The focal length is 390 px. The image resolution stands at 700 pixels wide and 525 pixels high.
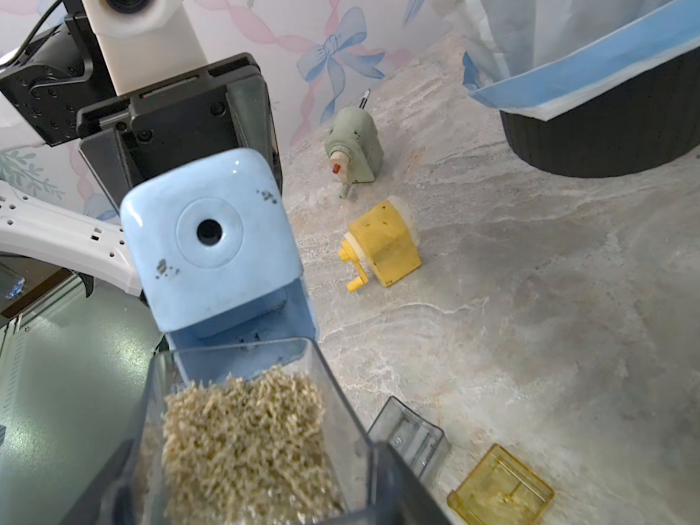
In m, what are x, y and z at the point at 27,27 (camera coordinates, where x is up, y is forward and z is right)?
(0.315, 0.460, -0.457)

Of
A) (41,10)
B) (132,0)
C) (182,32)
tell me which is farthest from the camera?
(41,10)

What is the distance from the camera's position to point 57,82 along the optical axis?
218 mm

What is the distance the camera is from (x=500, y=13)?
35.4 centimetres

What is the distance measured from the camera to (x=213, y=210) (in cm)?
11.8

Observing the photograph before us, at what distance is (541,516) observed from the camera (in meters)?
0.34

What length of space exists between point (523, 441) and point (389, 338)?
142 millimetres

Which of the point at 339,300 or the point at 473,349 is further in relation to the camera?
the point at 339,300

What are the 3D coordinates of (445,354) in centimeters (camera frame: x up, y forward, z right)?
(-8.4, 42.3, 8.8)

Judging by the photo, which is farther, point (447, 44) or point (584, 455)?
point (447, 44)

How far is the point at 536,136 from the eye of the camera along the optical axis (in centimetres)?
45.9

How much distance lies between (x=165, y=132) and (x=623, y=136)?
1.372 ft

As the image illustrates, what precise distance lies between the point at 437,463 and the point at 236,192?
332 millimetres

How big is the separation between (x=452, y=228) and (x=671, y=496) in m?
0.27

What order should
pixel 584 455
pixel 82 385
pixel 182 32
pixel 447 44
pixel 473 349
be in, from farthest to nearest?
pixel 447 44 > pixel 82 385 > pixel 473 349 > pixel 584 455 > pixel 182 32

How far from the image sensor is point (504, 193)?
499mm

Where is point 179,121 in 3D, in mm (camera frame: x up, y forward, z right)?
(67, 181, -86)

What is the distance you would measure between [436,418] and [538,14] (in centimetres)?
32.1

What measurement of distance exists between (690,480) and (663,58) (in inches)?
10.51

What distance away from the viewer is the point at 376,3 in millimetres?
693

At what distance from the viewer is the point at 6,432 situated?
0.57 m

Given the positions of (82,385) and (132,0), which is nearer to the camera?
(132,0)

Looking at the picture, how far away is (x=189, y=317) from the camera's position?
0.12 meters
